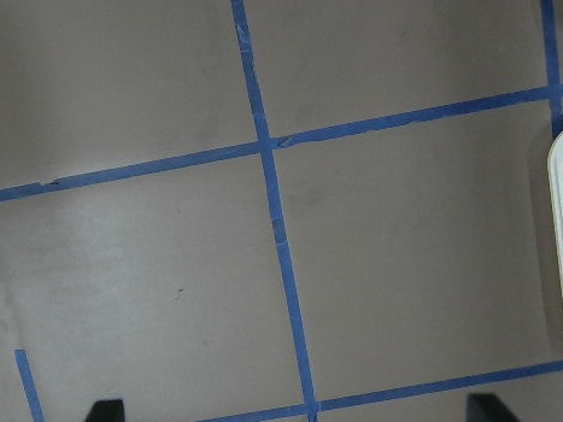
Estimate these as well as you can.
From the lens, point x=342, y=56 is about 17.8 inches away.
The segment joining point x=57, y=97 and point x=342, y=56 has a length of 9.2 inches.
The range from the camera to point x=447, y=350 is 20.0 inches.
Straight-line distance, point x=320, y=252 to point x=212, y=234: 3.7 inches.
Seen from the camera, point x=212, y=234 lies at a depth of 18.8 inches.
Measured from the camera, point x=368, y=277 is 19.3 inches away.
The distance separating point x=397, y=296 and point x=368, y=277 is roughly 1.2 inches.
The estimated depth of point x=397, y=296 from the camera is 19.5 inches.
